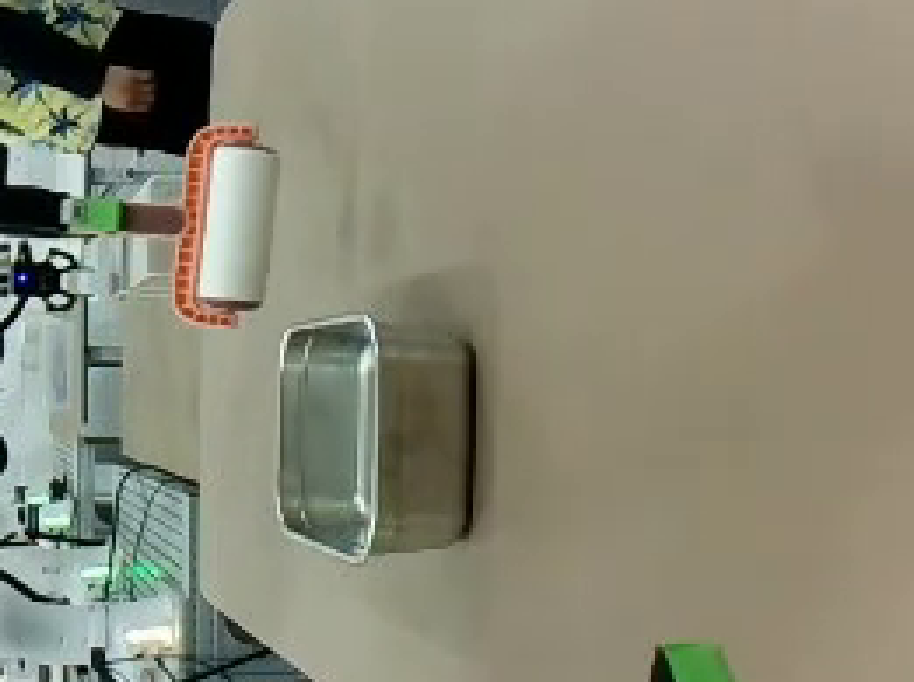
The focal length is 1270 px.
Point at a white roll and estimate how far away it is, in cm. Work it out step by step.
Pixel: (243, 173)
Opposite edges: (230, 304), (245, 147)
Span in pixels = sqrt((245 - 230)^2 + (304 - 147)^2) = 158 px
True span ≈ 10.2 cm
Distance = focal length * true span / span in pixels = 1270 * 10.2 / 158 = 82.0 cm
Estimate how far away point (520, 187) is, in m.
0.594
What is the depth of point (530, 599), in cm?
56.7
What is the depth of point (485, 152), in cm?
63.6
